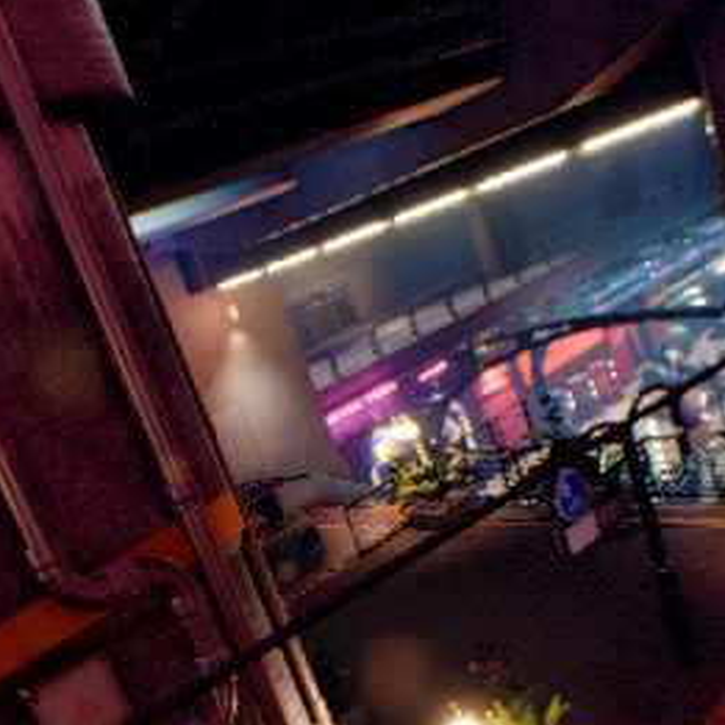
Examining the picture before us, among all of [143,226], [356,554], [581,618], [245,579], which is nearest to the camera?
[245,579]

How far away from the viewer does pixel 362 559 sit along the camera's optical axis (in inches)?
725

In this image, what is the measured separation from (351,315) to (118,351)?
60.1 meters

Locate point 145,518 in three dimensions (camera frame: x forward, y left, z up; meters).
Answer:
(6.03, 1.53, -1.10)

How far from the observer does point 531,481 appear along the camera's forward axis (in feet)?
10.1

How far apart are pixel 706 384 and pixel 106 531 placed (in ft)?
130

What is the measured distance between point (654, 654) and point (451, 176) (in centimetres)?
1076

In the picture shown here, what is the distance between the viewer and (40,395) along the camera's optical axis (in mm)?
5648

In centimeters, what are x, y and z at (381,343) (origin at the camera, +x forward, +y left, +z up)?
(5030, -84, 72)

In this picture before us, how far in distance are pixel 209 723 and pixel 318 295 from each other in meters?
58.1

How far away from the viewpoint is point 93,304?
5785 mm

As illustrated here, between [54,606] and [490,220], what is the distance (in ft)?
179

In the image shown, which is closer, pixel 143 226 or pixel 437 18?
pixel 437 18

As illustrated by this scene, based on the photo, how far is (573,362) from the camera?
46.4 metres

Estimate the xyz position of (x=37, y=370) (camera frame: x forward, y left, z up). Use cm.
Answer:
(566, 213, -6)

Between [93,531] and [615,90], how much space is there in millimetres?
13380

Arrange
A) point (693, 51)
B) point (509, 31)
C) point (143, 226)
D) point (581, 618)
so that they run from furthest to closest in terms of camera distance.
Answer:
point (143, 226), point (509, 31), point (693, 51), point (581, 618)

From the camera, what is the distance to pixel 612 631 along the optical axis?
12495 millimetres

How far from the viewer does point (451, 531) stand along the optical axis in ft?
9.21

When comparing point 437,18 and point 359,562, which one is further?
point 359,562

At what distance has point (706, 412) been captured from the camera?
4019 cm

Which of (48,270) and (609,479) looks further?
(609,479)

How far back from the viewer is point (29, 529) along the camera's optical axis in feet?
17.0
